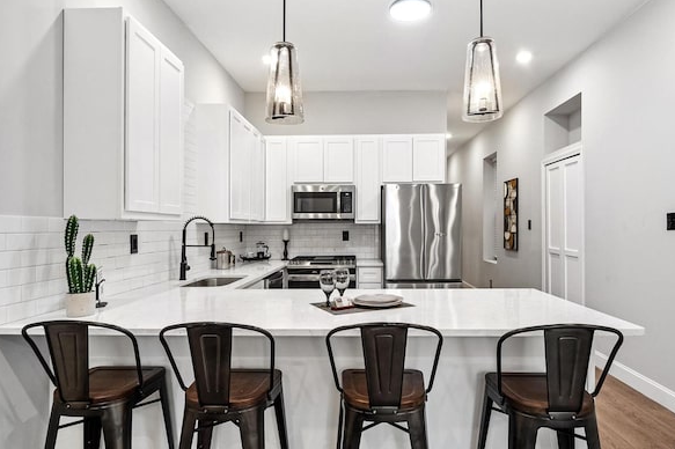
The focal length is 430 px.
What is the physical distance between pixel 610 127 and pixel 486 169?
162 inches

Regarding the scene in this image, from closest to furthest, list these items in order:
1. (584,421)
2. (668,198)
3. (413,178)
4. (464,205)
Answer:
1. (584,421)
2. (668,198)
3. (413,178)
4. (464,205)

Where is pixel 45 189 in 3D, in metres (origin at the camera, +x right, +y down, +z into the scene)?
(-1.35, -0.16, 2.05)

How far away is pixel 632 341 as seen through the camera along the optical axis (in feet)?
11.3

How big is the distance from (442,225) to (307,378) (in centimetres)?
283

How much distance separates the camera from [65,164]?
2152mm

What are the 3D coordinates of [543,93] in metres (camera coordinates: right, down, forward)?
(2.42, -1.54, 5.08)

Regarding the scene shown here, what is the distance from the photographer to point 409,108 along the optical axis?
17.5ft

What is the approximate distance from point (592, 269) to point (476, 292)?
220cm

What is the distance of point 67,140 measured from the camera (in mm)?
2147

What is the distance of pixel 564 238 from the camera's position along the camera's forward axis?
4.62m

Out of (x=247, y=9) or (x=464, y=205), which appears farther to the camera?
(x=464, y=205)

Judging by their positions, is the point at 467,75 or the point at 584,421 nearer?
the point at 584,421

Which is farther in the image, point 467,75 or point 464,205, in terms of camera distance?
point 464,205

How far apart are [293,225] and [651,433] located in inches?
154

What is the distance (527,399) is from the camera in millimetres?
1569

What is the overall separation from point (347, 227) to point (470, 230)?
4372mm

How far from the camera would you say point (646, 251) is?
323 centimetres

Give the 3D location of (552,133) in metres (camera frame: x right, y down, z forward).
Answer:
(2.48, -1.05, 4.98)

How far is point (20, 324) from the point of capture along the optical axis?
1783mm

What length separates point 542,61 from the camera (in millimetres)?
4467

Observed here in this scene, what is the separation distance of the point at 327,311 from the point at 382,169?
10.3ft

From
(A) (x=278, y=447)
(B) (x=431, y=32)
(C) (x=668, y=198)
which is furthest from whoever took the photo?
(B) (x=431, y=32)
